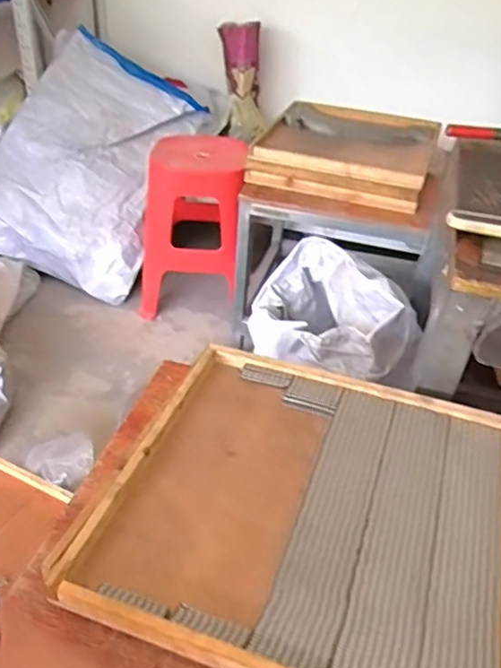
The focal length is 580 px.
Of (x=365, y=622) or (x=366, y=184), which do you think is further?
(x=366, y=184)

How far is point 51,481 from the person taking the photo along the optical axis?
100.7 cm

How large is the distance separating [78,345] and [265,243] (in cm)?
69.7

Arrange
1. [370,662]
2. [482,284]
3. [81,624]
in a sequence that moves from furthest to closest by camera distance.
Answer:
[482,284] > [81,624] > [370,662]

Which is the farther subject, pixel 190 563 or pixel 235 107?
pixel 235 107

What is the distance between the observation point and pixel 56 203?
6.352 ft

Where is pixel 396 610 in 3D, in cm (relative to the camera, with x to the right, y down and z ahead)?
(13.3, 25.1, 50.6)

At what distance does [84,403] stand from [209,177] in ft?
2.550

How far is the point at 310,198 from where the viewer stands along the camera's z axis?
1.378 metres

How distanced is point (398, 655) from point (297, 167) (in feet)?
3.714

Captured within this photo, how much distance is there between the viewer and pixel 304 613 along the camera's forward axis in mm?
492

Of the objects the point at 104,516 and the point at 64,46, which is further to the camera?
the point at 64,46

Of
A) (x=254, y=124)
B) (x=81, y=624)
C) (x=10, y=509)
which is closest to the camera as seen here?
(x=81, y=624)

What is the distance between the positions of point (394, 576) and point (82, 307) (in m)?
1.585

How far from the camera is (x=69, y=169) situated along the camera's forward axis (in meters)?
1.936

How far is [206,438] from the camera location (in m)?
0.681

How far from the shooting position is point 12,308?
1826 millimetres

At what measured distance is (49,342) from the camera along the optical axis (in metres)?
1.758

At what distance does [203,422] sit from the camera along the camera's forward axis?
27.47 inches

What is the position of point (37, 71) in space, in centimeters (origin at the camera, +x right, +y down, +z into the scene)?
(-69.6, -84.7, 194.6)

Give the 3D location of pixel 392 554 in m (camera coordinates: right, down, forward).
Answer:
(0.140, 0.218, 0.556)

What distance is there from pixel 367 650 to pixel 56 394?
48.97 inches

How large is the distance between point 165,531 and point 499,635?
317mm
